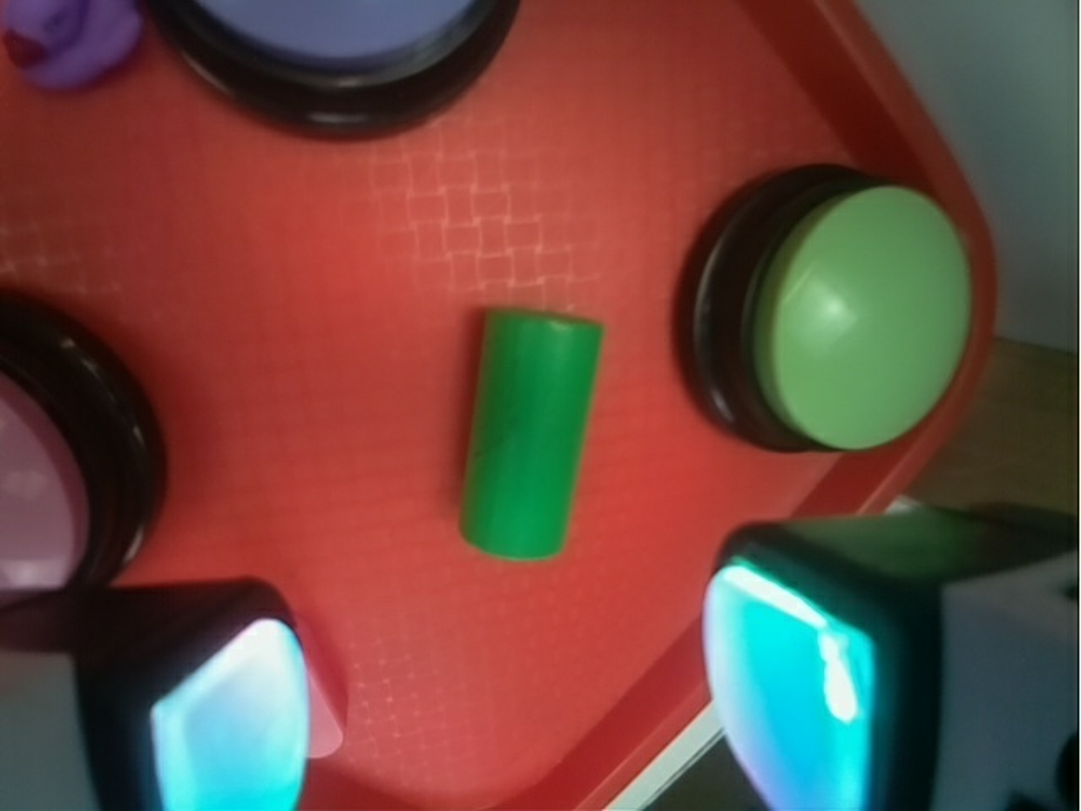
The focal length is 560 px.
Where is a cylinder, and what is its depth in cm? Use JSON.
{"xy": [529, 433], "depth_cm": 13.1}
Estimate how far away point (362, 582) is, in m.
0.16
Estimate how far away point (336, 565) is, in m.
0.16
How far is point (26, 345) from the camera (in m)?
0.11
